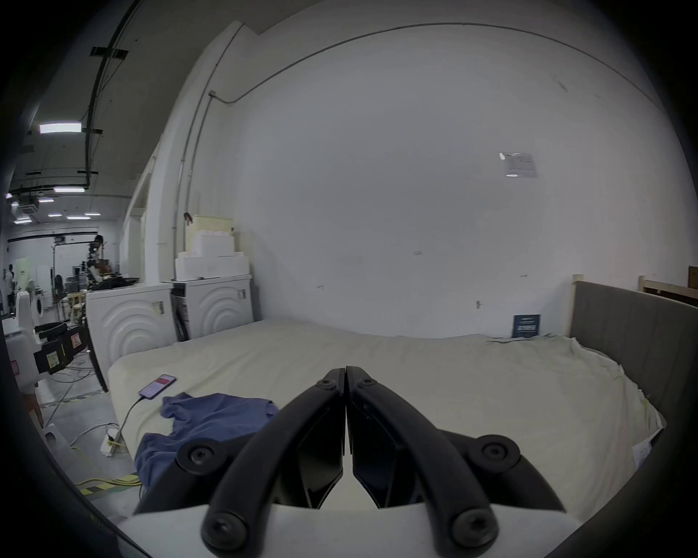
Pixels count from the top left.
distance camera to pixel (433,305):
43 in
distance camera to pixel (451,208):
40 in
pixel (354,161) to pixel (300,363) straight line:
48 in
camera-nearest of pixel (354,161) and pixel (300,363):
pixel (300,363)
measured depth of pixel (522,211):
33 in
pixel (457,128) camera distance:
36 in
